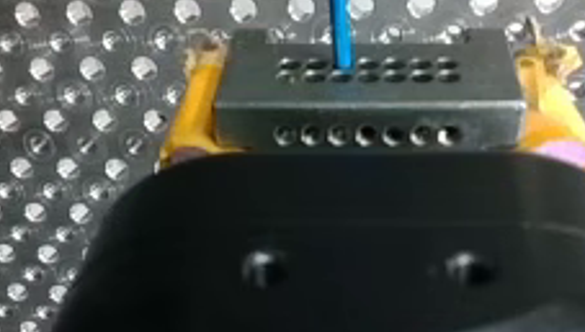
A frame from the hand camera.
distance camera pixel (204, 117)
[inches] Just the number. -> 5.0
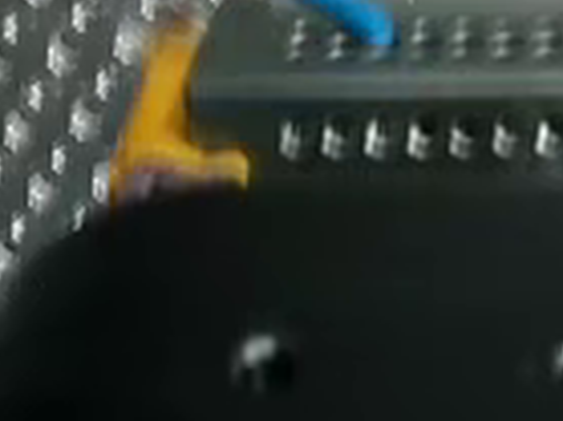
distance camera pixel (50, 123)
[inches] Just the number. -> 14.5
